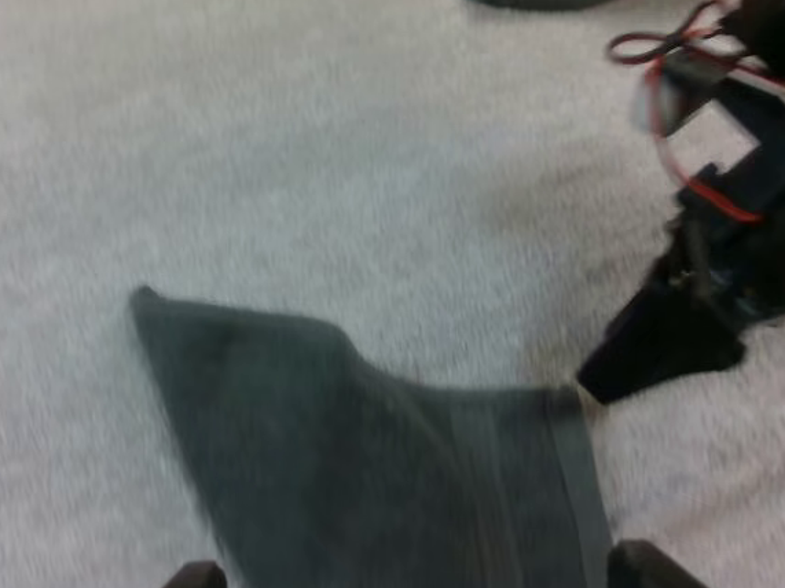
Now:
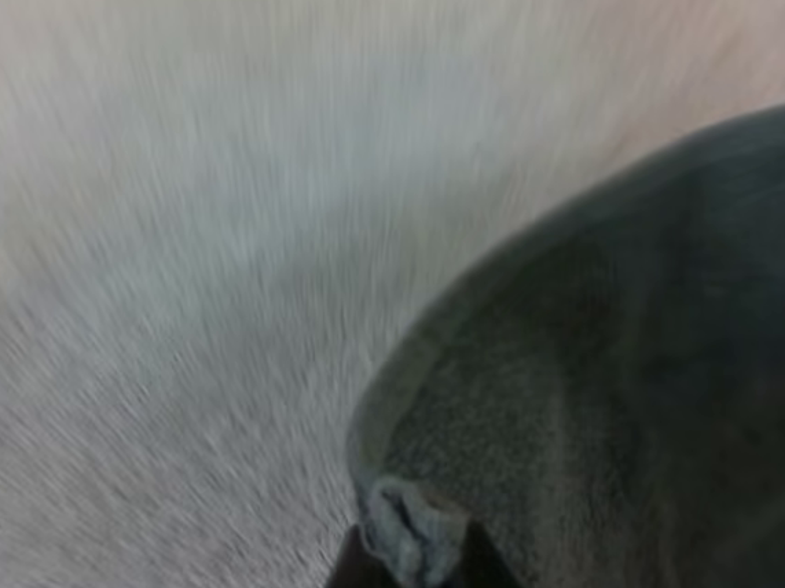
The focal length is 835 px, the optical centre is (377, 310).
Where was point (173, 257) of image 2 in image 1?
[280, 86]
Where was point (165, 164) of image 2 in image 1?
[291, 42]
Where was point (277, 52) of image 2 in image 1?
[370, 10]
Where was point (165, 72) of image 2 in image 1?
[305, 2]
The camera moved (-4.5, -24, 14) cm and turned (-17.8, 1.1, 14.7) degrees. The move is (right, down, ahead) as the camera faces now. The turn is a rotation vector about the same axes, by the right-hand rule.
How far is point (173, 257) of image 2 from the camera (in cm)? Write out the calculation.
In image 1: (280, 86)
Lens distortion: small
With the camera's turn undone = (280, 86) rotated by (17.8, -1.1, -14.7) degrees = (151, -185)
Parallax in y = -185 − 257 = -442 px
Pixels from centre = -185 − 310 = -495 px
Depth = (focal length × move down − pixels from centre × move ahead) / parallax = (835 × (-24) − (-495) × 14) / (-442) = (-20040 − (-6930)) / (-442) = -13110 / (-442) = 29.7 cm
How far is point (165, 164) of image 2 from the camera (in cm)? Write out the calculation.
In image 1: (291, 42)
Lens distortion: small
With the camera's turn undone = (291, 42) rotated by (17.8, -1.1, -14.7) degrees = (146, -245)
Parallax in y = -245 − 164 = -409 px
Pixels from centre = -245 − 310 = -555 px
Depth = (focal length × move down − pixels from centre × move ahead) / parallax = (835 × (-24) − (-555) × 14) / (-409) = (-20040 − (-7770)) / (-409) = -12270 / (-409) = 30.0 cm
